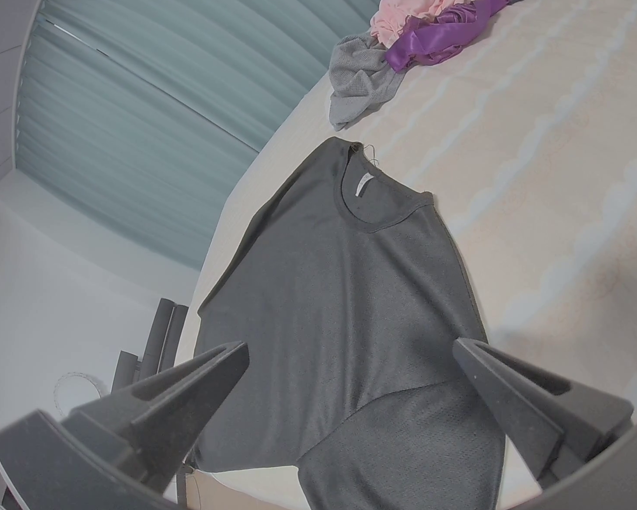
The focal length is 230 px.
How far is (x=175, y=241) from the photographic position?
229.0 cm

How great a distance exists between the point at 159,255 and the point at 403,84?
9.921 feet

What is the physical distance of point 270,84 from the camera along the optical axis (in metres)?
1.244

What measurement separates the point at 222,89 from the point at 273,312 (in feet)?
5.282

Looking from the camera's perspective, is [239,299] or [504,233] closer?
[504,233]

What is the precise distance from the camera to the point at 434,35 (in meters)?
0.197

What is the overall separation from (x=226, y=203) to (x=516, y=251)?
1.563 m

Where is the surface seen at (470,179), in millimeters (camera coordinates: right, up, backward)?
(121, 59, -148)

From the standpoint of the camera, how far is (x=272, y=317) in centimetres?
30.2

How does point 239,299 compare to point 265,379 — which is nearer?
point 265,379

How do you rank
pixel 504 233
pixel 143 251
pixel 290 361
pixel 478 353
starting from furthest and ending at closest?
1. pixel 143 251
2. pixel 290 361
3. pixel 504 233
4. pixel 478 353

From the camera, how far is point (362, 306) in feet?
0.612

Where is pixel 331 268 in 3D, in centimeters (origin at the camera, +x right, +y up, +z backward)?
(1.4, -1.4, -24.2)

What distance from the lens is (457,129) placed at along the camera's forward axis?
0.173m

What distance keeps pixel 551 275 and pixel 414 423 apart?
0.116 metres

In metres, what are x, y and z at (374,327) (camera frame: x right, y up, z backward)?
(0.043, -0.057, -0.168)

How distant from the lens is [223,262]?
699 mm

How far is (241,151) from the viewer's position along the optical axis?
62.18 inches

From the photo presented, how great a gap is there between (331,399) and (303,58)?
1.667 m

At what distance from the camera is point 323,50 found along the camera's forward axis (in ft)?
3.594

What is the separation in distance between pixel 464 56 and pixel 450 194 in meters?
0.231

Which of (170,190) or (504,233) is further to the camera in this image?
(170,190)

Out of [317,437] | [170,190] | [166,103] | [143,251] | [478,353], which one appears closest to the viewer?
[478,353]
